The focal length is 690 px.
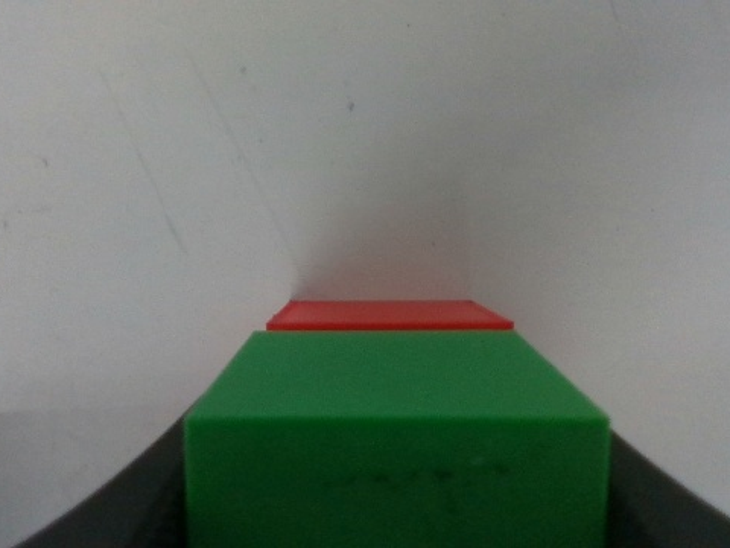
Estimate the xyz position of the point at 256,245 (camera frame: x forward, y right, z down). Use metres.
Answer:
(0.183, -0.029, -0.008)

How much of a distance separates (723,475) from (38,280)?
193 mm

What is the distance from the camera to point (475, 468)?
0.302ft

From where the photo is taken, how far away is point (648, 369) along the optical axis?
0.19m

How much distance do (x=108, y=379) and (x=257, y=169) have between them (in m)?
0.07

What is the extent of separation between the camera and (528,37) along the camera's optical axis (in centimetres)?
18.2

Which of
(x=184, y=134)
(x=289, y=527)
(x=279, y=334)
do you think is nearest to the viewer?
(x=289, y=527)

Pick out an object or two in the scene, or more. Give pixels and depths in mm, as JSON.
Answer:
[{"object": "green cube", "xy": [400, 434], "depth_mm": 91}, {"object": "red cube", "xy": [388, 317], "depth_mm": 169}]

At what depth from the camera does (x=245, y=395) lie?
0.10 m

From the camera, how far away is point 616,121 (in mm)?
184

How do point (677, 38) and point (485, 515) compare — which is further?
point (677, 38)

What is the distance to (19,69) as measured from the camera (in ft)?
0.58

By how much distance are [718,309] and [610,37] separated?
0.256 ft

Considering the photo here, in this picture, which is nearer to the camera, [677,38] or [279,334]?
[279,334]

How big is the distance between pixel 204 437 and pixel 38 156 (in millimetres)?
123

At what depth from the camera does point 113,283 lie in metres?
0.18

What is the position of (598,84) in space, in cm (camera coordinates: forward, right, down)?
(18.3, 6.1, -5.0)

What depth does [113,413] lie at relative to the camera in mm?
186
